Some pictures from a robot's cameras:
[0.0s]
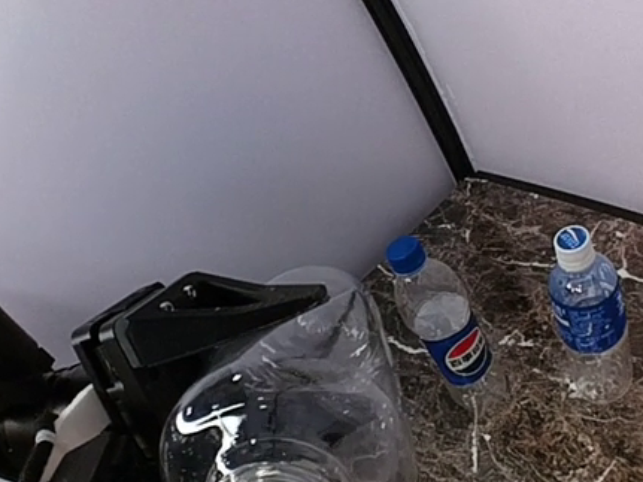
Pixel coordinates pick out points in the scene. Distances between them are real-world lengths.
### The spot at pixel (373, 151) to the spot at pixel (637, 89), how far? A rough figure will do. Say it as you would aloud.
Four hundred thirty millimetres.

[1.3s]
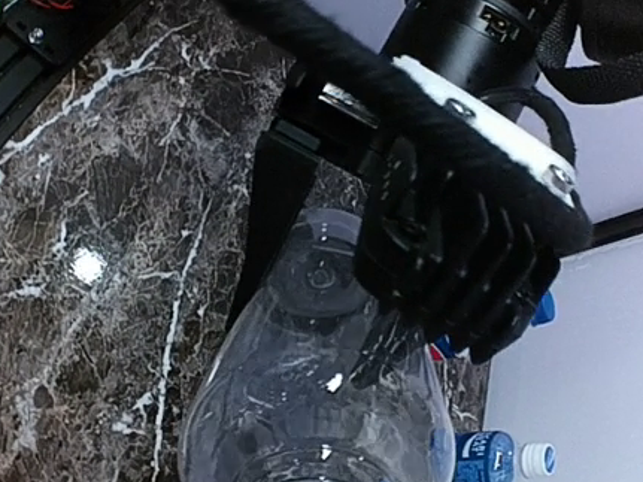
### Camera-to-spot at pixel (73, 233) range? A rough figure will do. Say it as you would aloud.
Three hundred seventy millimetres.

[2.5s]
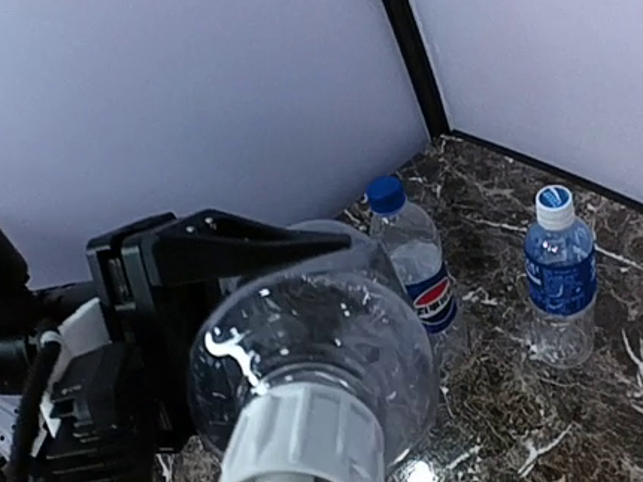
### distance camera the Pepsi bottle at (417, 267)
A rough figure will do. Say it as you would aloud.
Four hundred fifty millimetres.

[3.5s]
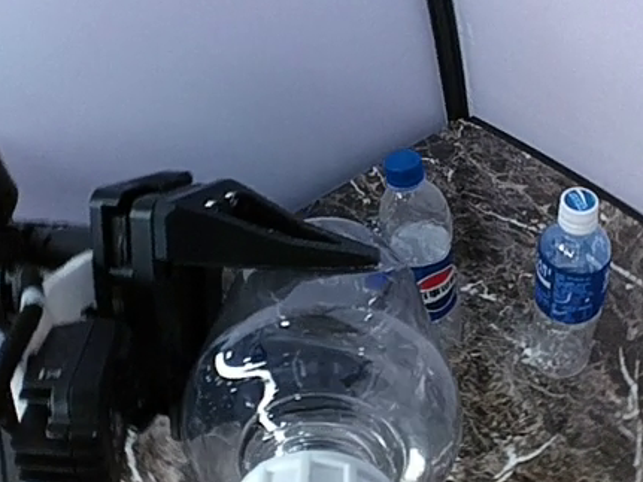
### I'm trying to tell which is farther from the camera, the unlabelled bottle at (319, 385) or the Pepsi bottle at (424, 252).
The Pepsi bottle.

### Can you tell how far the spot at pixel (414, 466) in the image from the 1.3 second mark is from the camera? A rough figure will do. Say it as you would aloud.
One hundred seven millimetres.

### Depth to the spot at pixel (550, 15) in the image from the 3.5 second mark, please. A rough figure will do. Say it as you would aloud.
Five hundred sixty-seven millimetres.

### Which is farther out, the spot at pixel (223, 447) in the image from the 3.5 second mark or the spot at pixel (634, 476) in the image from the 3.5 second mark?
The spot at pixel (634, 476) in the image from the 3.5 second mark.

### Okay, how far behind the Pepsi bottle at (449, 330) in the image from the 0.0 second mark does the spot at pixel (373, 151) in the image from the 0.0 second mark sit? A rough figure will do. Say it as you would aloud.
Three hundred seventy-one millimetres.

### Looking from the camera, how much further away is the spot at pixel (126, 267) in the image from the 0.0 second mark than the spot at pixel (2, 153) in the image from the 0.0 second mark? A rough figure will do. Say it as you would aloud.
One hundred nineteen millimetres.

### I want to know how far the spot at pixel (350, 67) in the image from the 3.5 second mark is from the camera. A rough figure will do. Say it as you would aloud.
Seven hundred thirty-six millimetres.

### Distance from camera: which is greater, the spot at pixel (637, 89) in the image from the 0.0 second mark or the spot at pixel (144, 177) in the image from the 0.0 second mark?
The spot at pixel (144, 177) in the image from the 0.0 second mark.

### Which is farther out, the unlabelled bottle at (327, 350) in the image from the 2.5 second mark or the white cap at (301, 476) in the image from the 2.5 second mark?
The unlabelled bottle.

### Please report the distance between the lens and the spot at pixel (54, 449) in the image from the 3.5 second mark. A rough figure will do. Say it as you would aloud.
One hundred millimetres.

